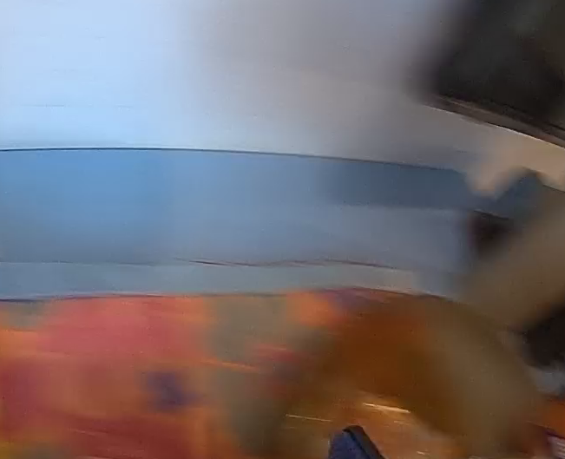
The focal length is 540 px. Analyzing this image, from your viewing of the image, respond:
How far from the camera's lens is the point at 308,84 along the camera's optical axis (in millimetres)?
390

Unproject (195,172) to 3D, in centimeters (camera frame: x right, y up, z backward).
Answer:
(-6.2, 4.2, -38.4)

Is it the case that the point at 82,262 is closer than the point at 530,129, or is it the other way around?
the point at 82,262

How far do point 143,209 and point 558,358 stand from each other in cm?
40.0

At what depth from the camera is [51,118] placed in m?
0.315

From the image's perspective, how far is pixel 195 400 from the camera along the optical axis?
27.4 centimetres

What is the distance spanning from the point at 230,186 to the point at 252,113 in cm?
5.7

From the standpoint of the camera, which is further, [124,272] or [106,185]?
[106,185]

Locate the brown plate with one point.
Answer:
(437,361)

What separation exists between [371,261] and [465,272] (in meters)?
0.101

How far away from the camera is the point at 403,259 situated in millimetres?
448

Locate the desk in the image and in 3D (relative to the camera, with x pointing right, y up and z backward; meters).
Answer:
(134,205), at (-0.095, 0.016, -0.338)

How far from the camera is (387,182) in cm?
50.6

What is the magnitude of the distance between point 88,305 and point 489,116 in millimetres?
262

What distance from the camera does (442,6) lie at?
366 millimetres

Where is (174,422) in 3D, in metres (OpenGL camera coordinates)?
(-0.054, -0.100, -0.261)

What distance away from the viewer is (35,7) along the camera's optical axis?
0.812 feet

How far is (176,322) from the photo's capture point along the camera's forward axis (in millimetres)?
292

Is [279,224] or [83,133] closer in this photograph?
[83,133]
